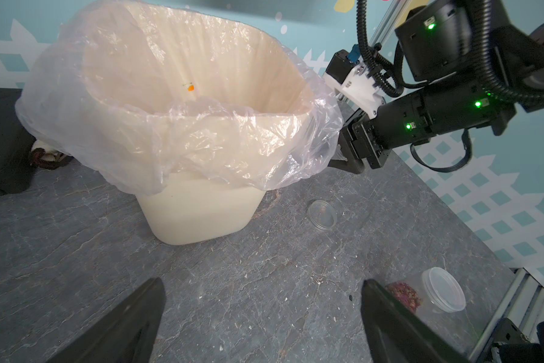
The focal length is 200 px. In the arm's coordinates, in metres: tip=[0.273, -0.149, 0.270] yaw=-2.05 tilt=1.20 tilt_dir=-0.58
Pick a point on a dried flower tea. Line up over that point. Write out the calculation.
Dried flower tea: pixel (403, 290)
Where the gripper would land: (215, 340)
Gap right in the picture: about 0.295 m
Gap up in the picture: about 0.063 m
Picture right, in the arm's axes = (cos(yaw), sin(yaw)) = (cos(-2.05), sin(-2.05)) = (-0.461, -0.887)
Picture up, in the arm's axes = (-sin(yaw), cos(yaw)) = (0.887, -0.461)
Move = gap right * picture right + gap up * picture up = 0.295 * (-0.461, -0.887) + 0.063 * (0.887, -0.461) = (-0.080, -0.291) m
Target = tip + move = (0.273, -0.149) + (-0.080, -0.291) = (0.193, -0.440) m
Distance to move = sqrt((-0.080)^2 + (-0.291)^2) = 0.302 m
Lined up before moving (within 0.02 m)? 0.302 >= 0.02, so no
